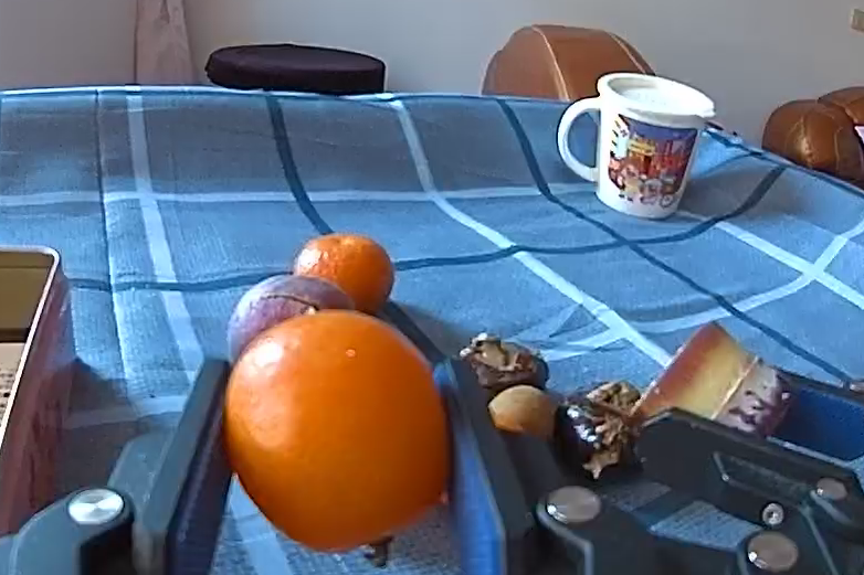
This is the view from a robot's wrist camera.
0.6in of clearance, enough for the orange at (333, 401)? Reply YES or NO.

NO

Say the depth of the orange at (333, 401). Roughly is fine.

Looks like 0.09m.

